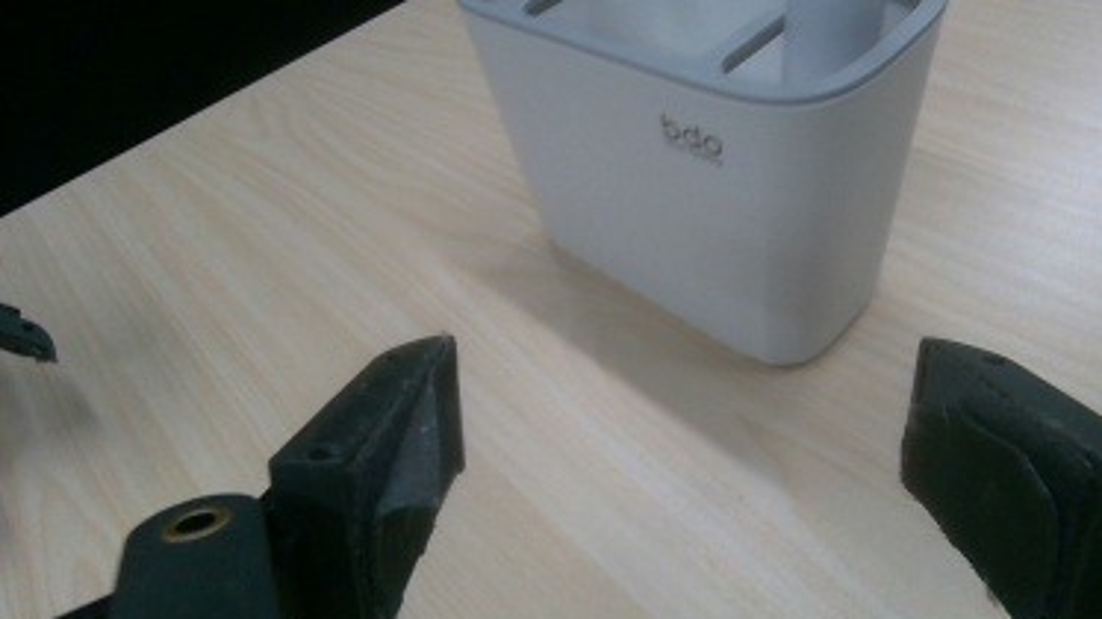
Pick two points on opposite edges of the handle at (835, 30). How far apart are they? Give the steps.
Actual size: about 2.3 cm
Edge pixels: (785, 30), (879, 30)
Size in pixels = 879 - 785 = 94 px
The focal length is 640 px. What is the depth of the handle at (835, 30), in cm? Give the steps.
Depth = focal length * actual size / size in pixels = 640 * 2.3 / 94 = 15.7 cm
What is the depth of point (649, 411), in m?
0.23
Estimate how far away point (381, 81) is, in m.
0.42
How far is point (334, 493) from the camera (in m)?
0.06
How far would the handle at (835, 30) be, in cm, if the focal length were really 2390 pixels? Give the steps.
Depth = focal length * actual size / size in pixels = 2390 * 2.3 / 94 = 58.5 cm
